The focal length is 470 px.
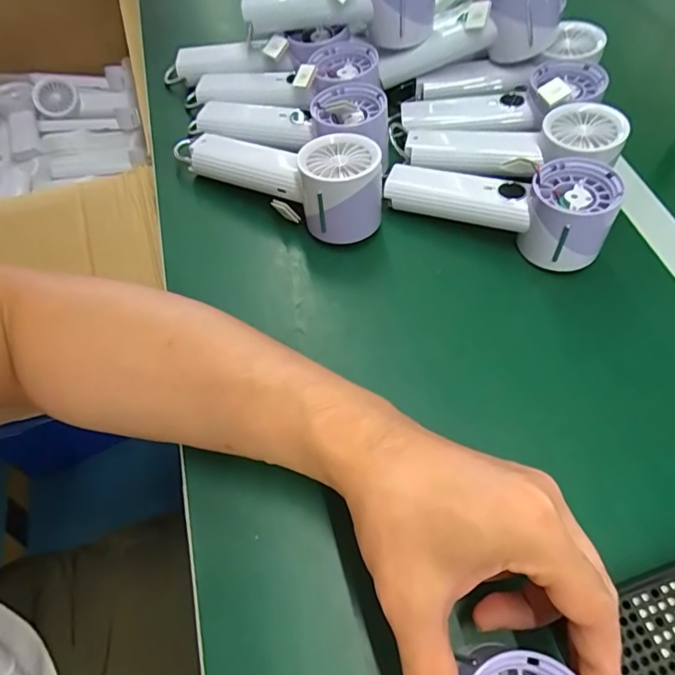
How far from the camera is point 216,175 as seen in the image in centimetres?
40.7

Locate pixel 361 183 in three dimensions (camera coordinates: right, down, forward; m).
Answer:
(0.017, -0.110, 0.336)

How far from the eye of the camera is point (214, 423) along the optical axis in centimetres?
24.7

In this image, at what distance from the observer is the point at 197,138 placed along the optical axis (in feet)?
1.367

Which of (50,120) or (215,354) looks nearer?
(215,354)

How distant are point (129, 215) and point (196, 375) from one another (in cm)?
28.2

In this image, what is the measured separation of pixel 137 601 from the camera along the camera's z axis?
0.429 metres

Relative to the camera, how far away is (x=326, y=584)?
0.264 meters

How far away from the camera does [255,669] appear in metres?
0.243

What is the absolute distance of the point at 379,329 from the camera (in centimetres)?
34.4

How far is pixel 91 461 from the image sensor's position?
100.4cm

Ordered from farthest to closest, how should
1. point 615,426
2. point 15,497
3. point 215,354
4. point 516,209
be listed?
point 15,497
point 516,209
point 615,426
point 215,354

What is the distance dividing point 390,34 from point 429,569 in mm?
435

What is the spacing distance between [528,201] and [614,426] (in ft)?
0.566

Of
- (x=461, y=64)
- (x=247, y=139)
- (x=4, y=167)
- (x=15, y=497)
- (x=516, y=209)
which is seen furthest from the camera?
(x=15, y=497)

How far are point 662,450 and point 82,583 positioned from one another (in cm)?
48.8

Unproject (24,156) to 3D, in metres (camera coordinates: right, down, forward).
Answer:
(-0.454, -0.263, 0.680)

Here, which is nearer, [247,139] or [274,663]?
[274,663]

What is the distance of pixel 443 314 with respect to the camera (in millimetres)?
348

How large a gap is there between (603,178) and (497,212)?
0.255ft

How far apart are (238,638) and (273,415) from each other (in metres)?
0.124

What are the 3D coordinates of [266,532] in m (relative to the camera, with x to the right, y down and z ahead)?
(-0.042, 0.114, 0.274)

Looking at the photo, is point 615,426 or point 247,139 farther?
point 247,139
